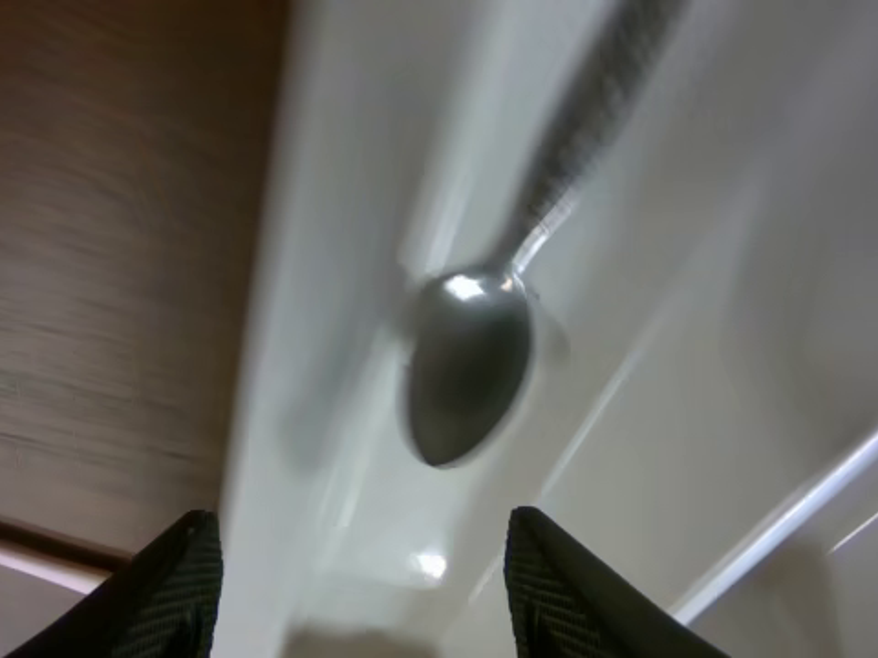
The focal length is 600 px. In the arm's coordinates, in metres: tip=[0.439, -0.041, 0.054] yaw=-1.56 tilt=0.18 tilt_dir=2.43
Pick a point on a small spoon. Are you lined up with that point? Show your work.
Small spoon: at (472, 322)
Going straight down, the gripper lands at: (394, 325)
Error right in the image ≈ 0.019 m
Error up in the image ≈ 0.003 m
Image right, in the arm's axes = (cos(yaw), sin(yaw)) = (cos(-1.56), sin(-1.56)) = (0.011, -1.000)
Image up, in the arm's axes = (-sin(yaw), cos(yaw)) = (1.000, 0.011)
Move = error right · image right + error up · image up = 0.019 · (0.011, -1.000) + 0.003 · (1.000, 0.011) = (0.003, -0.019) m
Goal = tip + move = (0.439, -0.041) + (0.003, -0.019) = (0.442, -0.060) m
Length of the move = √(0.003² + (-0.019)²) = 0.019 m
Lined up (within 0.02 m)? 0.019 < 0.02, so yes
